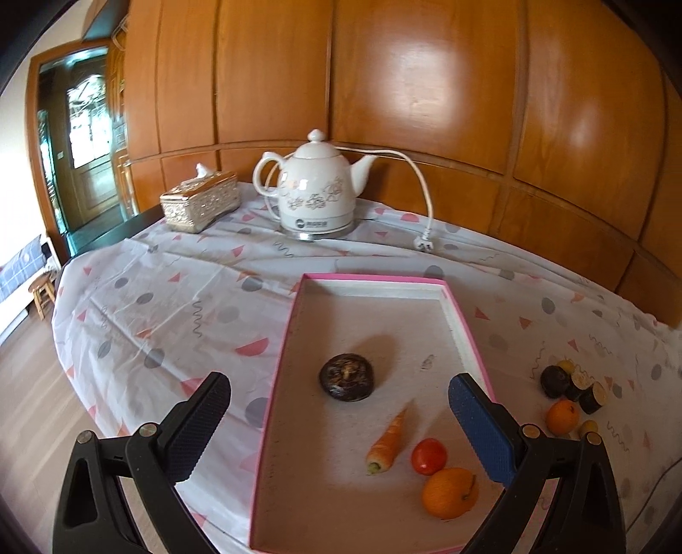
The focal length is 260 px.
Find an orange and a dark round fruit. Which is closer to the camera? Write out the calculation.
Orange: at (451, 491), depth ≈ 12.4 cm
Dark round fruit: at (346, 377), depth ≈ 21.1 cm
Depths: 12.4 < 21.1
Closer to the camera: orange
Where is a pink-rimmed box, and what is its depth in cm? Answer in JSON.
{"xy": [316, 497], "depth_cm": 15.1}
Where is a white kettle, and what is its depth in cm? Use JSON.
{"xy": [318, 185], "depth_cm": 40.8}
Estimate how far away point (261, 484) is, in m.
0.140
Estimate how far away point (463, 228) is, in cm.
47.1
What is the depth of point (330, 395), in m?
0.211
